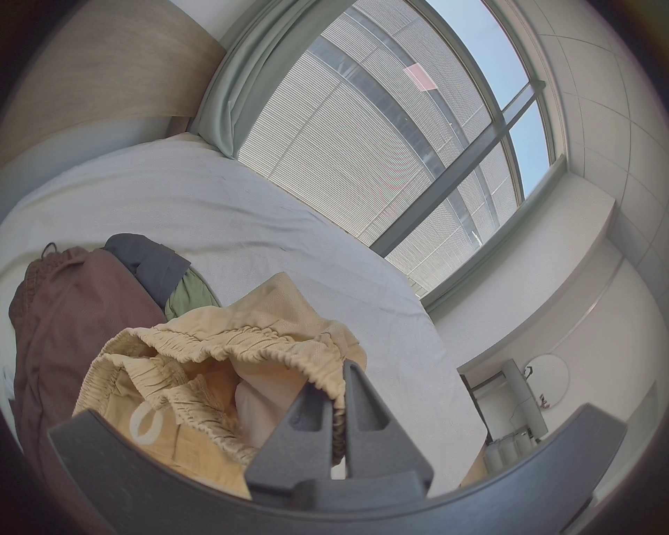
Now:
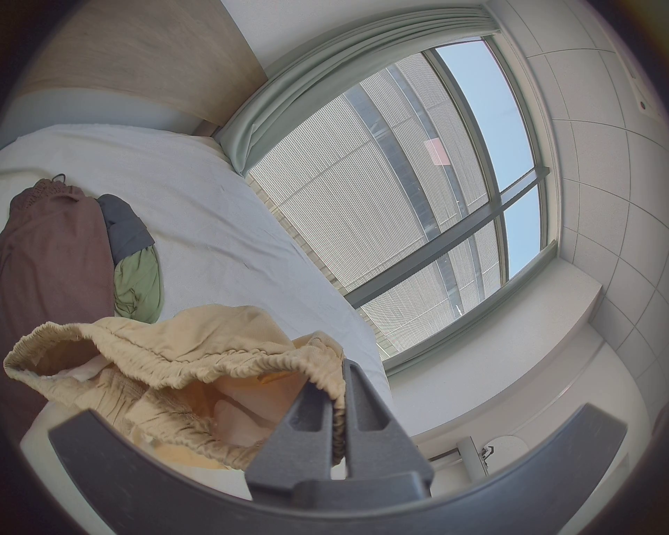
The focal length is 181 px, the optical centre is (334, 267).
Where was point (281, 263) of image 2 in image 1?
[309, 234]
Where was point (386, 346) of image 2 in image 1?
[416, 289]
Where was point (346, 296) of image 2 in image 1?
[371, 248]
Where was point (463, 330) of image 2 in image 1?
[489, 256]
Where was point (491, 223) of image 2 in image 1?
[498, 144]
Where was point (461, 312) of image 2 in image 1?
[479, 239]
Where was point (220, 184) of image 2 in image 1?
[219, 174]
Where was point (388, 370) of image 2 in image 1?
[424, 308]
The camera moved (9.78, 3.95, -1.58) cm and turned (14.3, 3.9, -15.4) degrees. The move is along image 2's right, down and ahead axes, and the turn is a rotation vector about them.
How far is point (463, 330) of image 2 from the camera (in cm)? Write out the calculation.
In image 1: (489, 256)
Lens distortion: too large to triangulate
Depth ≈ 165.9 cm
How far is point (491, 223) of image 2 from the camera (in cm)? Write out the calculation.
In image 1: (498, 144)
Lens distortion: too large to triangulate
Depth ≈ 134.3 cm
